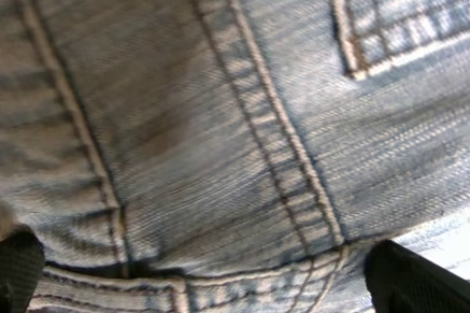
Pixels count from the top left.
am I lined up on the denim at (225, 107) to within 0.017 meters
no
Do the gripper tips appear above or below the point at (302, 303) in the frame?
Above.
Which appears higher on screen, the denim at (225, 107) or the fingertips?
The denim at (225, 107).
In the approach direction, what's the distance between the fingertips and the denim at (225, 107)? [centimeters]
Approximately 0.8 centimeters.
